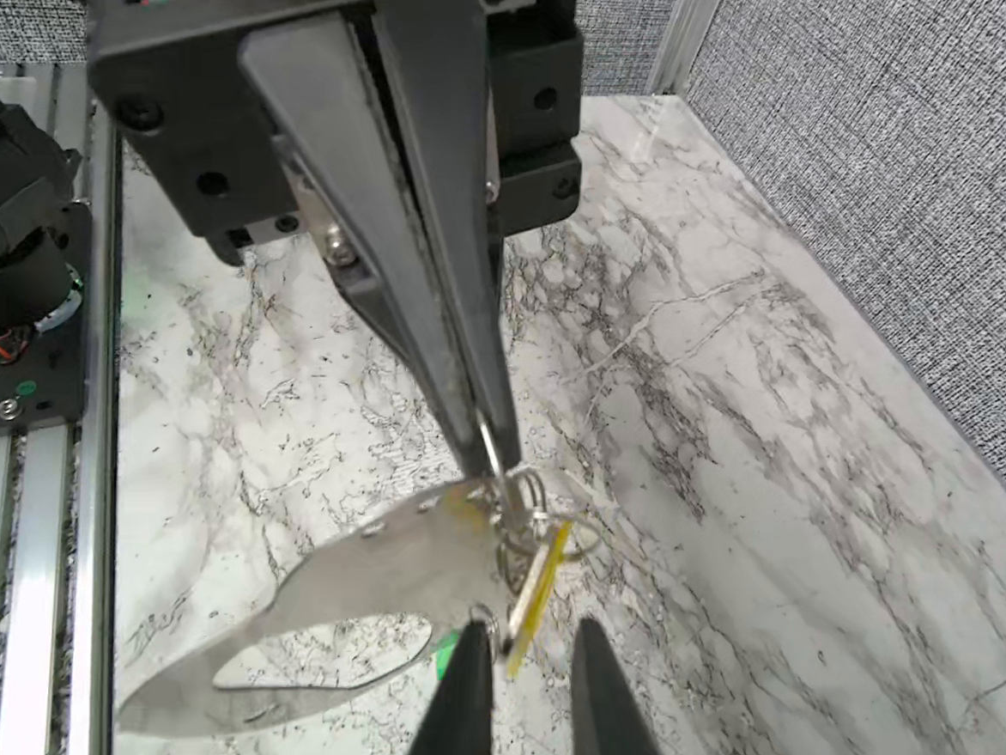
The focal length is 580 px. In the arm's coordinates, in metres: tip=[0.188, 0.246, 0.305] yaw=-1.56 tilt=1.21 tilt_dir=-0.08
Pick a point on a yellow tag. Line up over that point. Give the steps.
Yellow tag: at (540, 595)
Going straight down, the gripper lands at: (519, 663)
Error right in the image ≈ 0.002 m
Error up in the image ≈ 0.008 m
Image right, in the arm's axes = (cos(yaw), sin(yaw)) = (cos(-1.56), sin(-1.56)) = (0.011, -1.000)
Image up, in the arm's axes = (-sin(yaw), cos(yaw)) = (1.000, 0.011)
Move = error right × image right + error up × image up = 0.002 × (0.011, -1.000) + 0.008 × (1.000, 0.011) = (0.008, -0.002) m
Goal = tip + move = (0.188, 0.246) + (0.008, -0.002) = (0.196, 0.244) m
Length of the move = √(0.008² + (-0.002)²) = 0.008 m
Lined up to begin with (within 0.02 m)? 0.008 < 0.02, so yes
